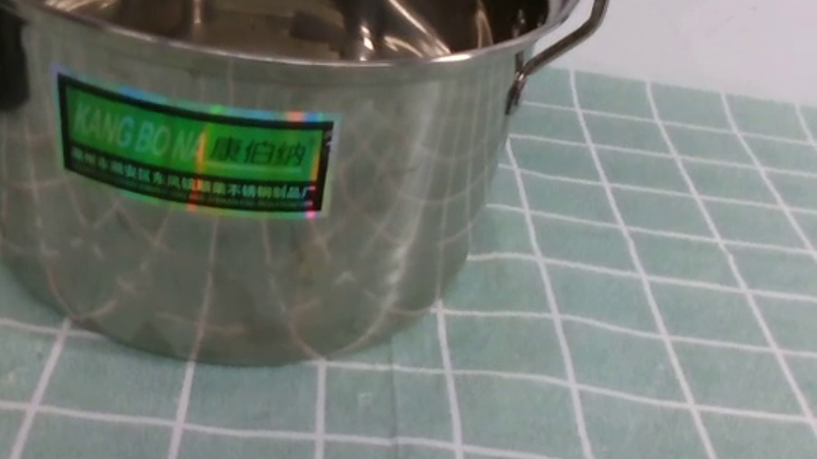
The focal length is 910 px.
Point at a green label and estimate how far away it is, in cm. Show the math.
Pixel: (218, 157)
Opposite edges: (61, 130), (327, 172)
Apparent span = √((327 - 61)² + (172 - 130)²) = 269 px
Real span ≈ 8.1 cm
Distance from the camera = focal length · real span / apparent span = 910 · 8.1 / 269 = 27.4 cm
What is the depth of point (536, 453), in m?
0.327
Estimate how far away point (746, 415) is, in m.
0.359
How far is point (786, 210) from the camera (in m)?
0.487
